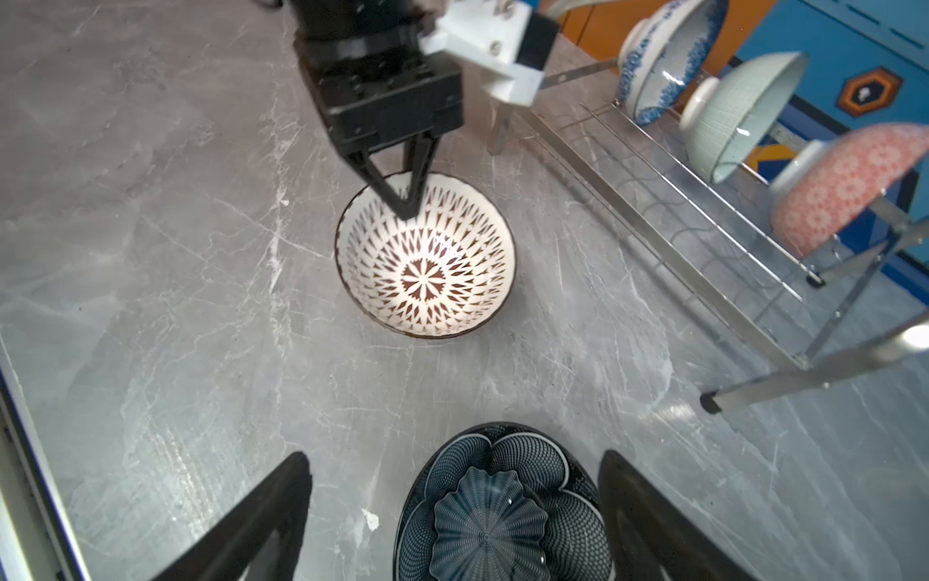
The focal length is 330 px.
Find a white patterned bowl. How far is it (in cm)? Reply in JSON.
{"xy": [427, 271], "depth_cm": 24.9}
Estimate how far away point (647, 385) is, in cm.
27.7
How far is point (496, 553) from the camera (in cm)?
19.6
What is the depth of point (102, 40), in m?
0.35
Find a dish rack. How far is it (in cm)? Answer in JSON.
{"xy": [779, 299], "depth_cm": 34.9}
